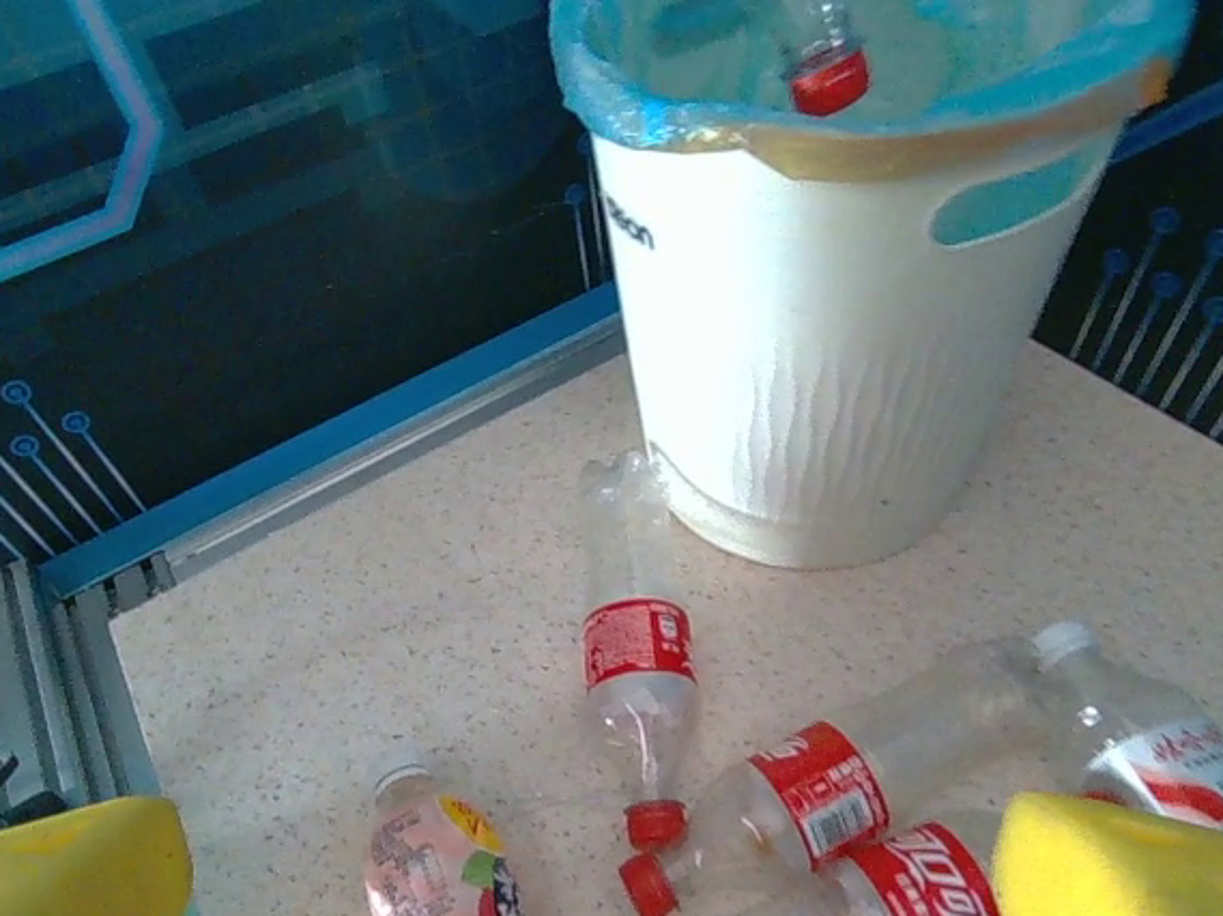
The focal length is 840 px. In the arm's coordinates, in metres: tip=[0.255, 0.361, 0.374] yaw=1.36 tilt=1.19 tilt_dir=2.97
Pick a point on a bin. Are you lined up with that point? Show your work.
Bin: pixel (837, 280)
Going straight down, the gripper lands: below the image
Error right in the image ≈ 0.098 m
Error up in the image ≈ 0.277 m
Image right, in the arm's axes = (cos(yaw), sin(yaw)) = (cos(1.36), sin(1.36)) = (0.209, 0.978)
Image up, in the arm's axes = (-sin(yaw), cos(yaw)) = (-0.978, 0.209)
Move = error right · image right + error up · image up = 0.098 · (0.209, 0.978) + 0.277 · (-0.978, 0.209) = (-0.250, 0.154) m
Goal = tip + move = (0.255, 0.361) + (-0.250, 0.154) = (0.005, 0.515) m
Distance to move = √((-0.250)² + 0.154²) = 0.294 m
Lined up (within 0.02 m)? 0.294 ≥ 0.02, so no
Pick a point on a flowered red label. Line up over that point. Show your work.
Flowered red label: pixel (637, 635)
Going straight down, the gripper lands: below the image
Error right in the image ≈ 0.001 m
Error up in the image ≈ 0.228 m
Image right, in the arm's axes = (cos(yaw), sin(yaw)) = (cos(1.36), sin(1.36)) = (0.209, 0.978)
Image up, in the arm's axes = (-sin(yaw), cos(yaw)) = (-0.978, 0.209)
Move = error right · image right + error up · image up = 0.001 · (0.209, 0.978) + 0.228 · (-0.978, 0.209) = (-0.223, 0.049) m
Goal = tip + move = (0.255, 0.361) + (-0.223, 0.049) = (0.032, 0.410) m
Distance to move = √((-0.223)² + 0.049²) = 0.228 m
Lined up before the move (within 0.02 m)? 0.228 ≥ 0.02, so no
